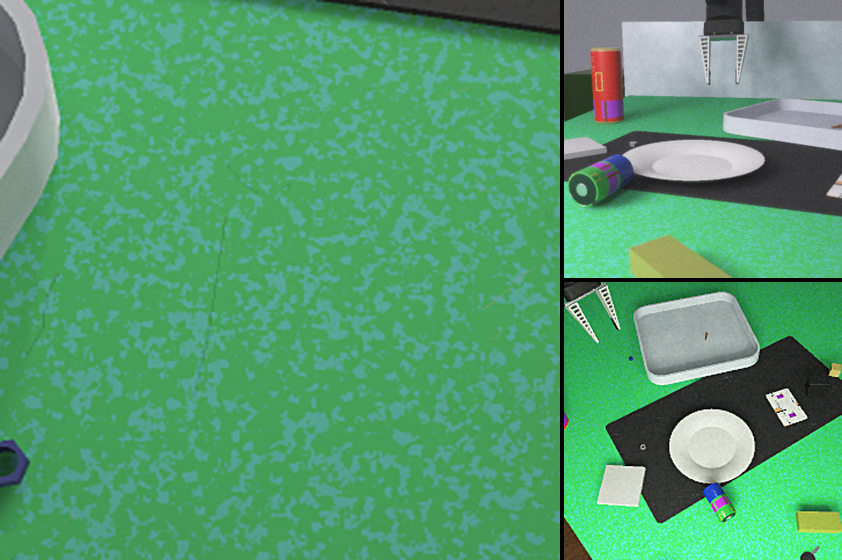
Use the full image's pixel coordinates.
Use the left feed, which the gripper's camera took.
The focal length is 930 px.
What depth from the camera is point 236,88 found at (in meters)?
0.254

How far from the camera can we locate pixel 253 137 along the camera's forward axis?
0.817 ft

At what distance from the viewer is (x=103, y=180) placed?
0.786 ft

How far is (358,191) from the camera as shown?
246 mm

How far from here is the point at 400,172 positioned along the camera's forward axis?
0.249m

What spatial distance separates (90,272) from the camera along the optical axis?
0.229m

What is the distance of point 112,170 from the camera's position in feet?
0.790
